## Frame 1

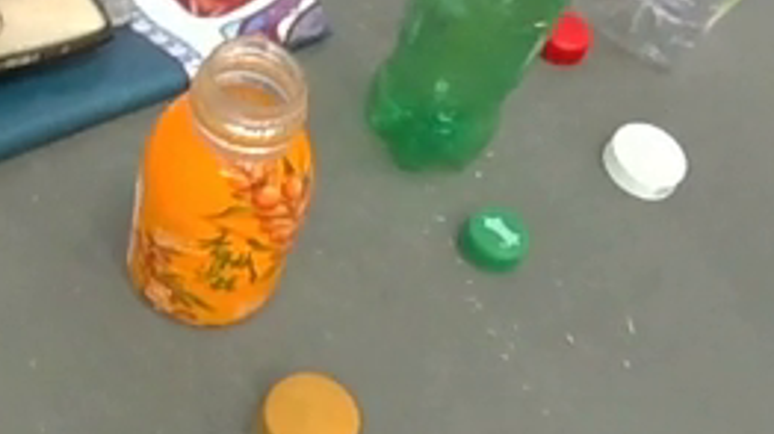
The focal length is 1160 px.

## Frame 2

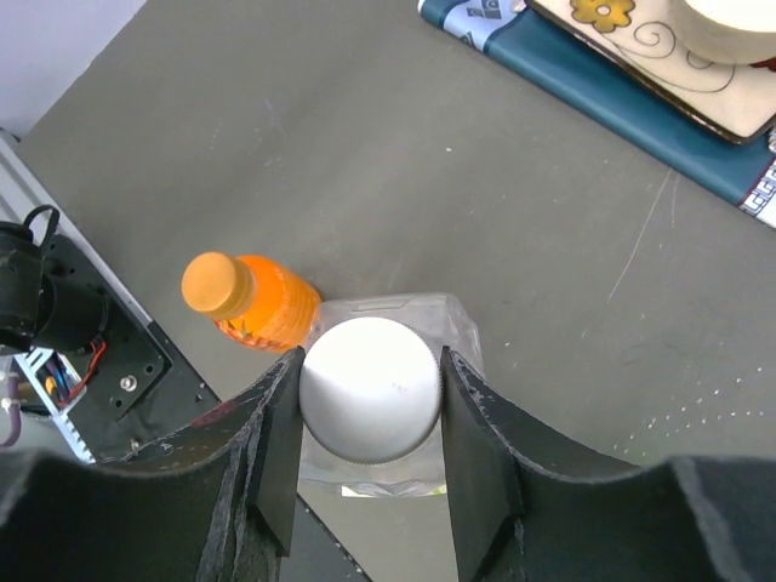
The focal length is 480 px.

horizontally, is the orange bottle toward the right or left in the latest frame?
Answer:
left
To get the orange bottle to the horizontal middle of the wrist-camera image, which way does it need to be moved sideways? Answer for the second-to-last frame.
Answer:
right
